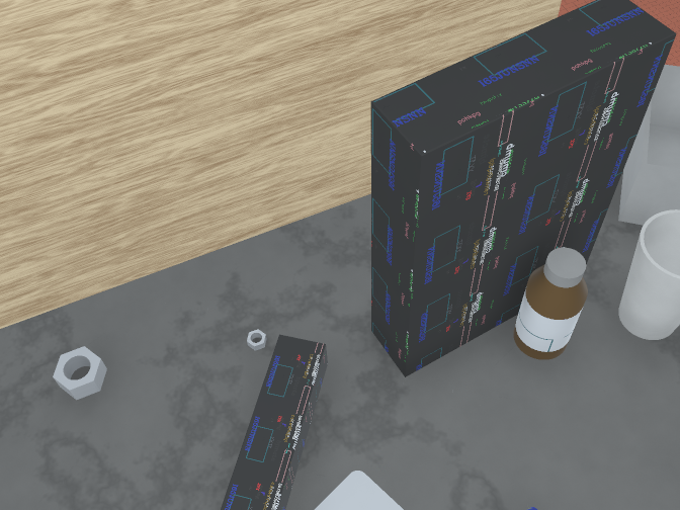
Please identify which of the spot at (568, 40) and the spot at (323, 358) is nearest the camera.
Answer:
spot at (568, 40)
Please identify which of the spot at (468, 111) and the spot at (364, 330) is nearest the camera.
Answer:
spot at (468, 111)
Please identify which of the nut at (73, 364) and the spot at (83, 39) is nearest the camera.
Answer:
nut at (73, 364)
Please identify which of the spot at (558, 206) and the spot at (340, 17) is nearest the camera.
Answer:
spot at (558, 206)
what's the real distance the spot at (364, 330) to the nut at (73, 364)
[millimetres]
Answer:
270
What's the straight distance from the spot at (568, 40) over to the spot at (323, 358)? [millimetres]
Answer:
323
